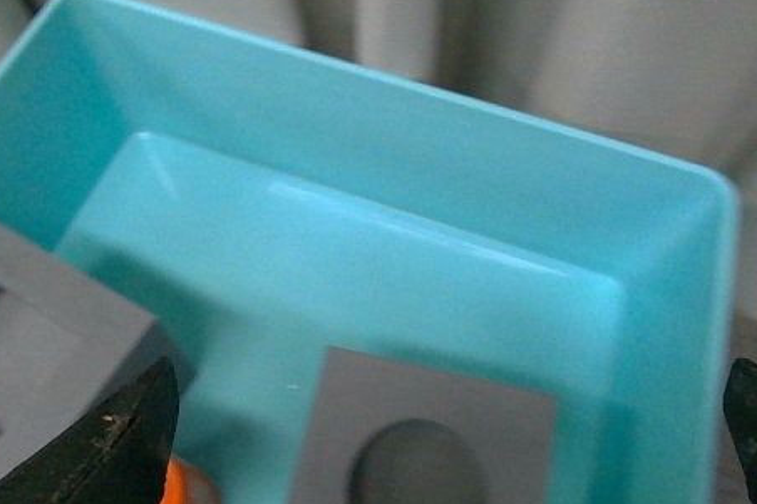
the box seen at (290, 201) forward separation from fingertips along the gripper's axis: 10.2 inches.
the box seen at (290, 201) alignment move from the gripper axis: 2.4 inches to the left, 4.3 inches down.
